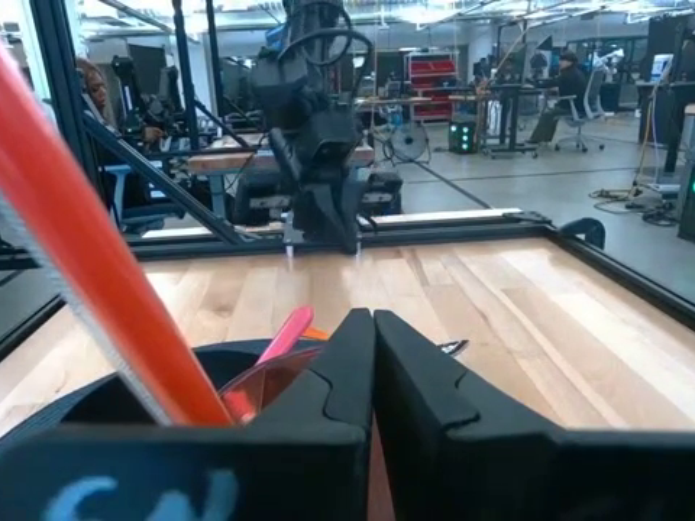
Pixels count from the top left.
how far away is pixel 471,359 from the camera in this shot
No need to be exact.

45 centimetres

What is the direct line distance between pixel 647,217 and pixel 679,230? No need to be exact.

32 centimetres

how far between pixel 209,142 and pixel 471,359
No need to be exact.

205 centimetres

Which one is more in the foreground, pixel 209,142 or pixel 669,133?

Pixel 209,142

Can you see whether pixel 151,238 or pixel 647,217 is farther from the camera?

Pixel 647,217

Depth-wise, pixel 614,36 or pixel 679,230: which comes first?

Pixel 679,230

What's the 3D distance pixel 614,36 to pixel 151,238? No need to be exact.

522 centimetres

